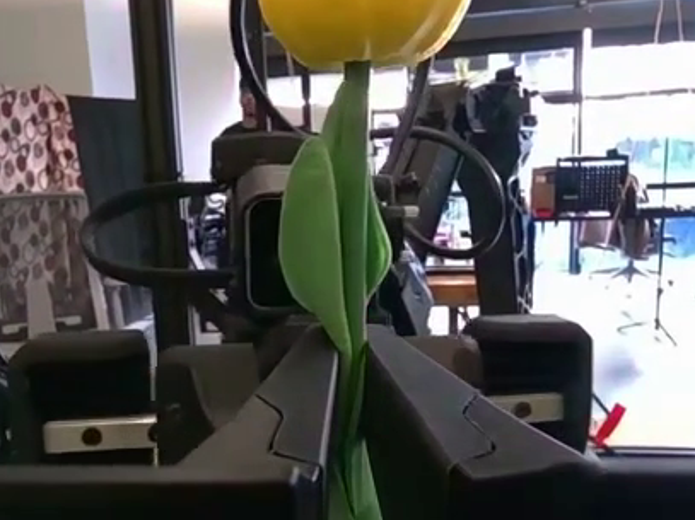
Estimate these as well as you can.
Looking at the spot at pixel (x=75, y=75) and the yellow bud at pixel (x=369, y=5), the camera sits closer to the yellow bud at pixel (x=369, y=5).
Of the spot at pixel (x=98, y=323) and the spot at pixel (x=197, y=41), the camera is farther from the spot at pixel (x=197, y=41).
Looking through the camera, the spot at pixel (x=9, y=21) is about 332 cm away.
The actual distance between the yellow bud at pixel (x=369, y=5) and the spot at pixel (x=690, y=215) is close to 458 cm.
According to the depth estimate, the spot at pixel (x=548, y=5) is 421 cm from the camera.
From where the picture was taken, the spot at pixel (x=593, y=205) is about 387 cm away.
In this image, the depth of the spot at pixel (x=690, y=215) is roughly 401 cm.
